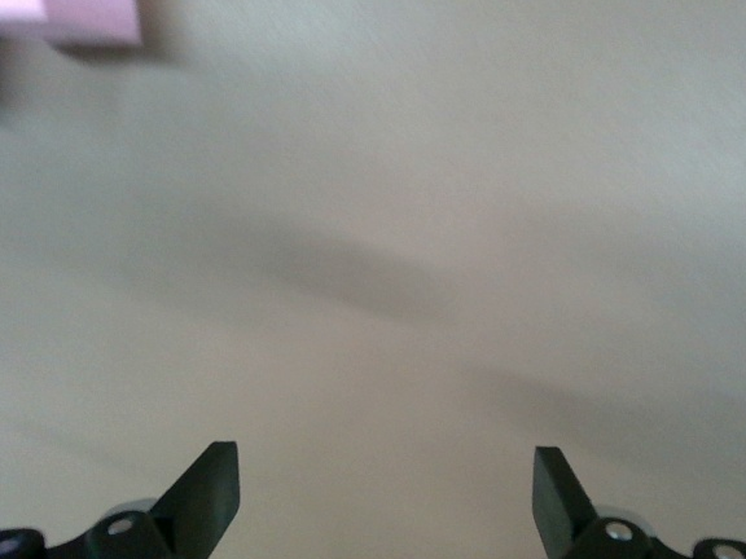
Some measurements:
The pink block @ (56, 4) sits 242 mm from the gripper's fingertips.
